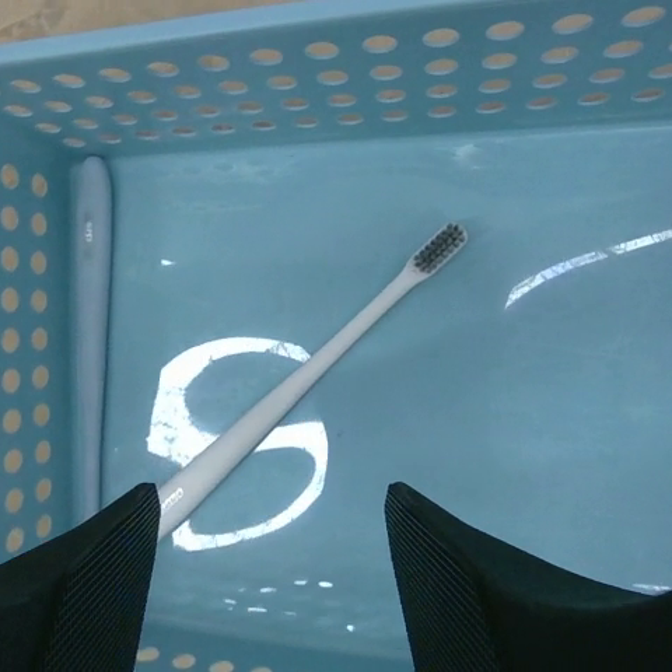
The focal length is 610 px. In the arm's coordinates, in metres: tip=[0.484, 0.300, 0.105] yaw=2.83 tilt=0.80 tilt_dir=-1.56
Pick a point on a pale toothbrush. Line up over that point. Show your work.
Pale toothbrush: at (186, 489)
Going straight down, the gripper lands at: (343, 444)
Error right in the picture ≈ -0.061 m
Error up in the picture ≈ -0.019 m
Picture right, in the arm's axes = (cos(yaw), sin(yaw)) = (cos(2.83), sin(2.83)) = (-0.952, 0.307)
Picture up, in the arm's axes = (-sin(yaw), cos(yaw)) = (-0.307, -0.952)
Move = error right × picture right + error up × picture up = -0.061 × (-0.952, 0.307) + (-0.019) × (-0.307, -0.952) = (0.064, -0.001) m
Goal = tip + move = (0.484, 0.300) + (0.064, -0.001) = (0.548, 0.299) m
Distance to move = √(0.064² + (-0.001)²) = 0.064 m
Lined up already (within 0.02 m)? 0.064 ≥ 0.02, so no
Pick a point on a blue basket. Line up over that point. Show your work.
Blue basket: at (604, 388)
Going straight down, the gripper lands at: (343, 444)
Error right in the picture ≈ 0.088 m
Error up in the picture ≈ 0.022 m
Picture right, in the arm's axes = (cos(yaw), sin(yaw)) = (cos(2.83), sin(2.83)) = (-0.952, 0.307)
Picture up, in the arm's axes = (-sin(yaw), cos(yaw)) = (-0.307, -0.952)
Move = error right × picture right + error up × picture up = 0.088 × (-0.952, 0.307) + 0.022 × (-0.307, -0.952) = (-0.091, 0.006) m
Goal = tip + move = (0.484, 0.300) + (-0.091, 0.006) = (0.393, 0.306) m
Distance to move = √((-0.091)² + 0.006²) = 0.091 m
Lined up already (within 0.02 m)? 0.091 ≥ 0.02, so no
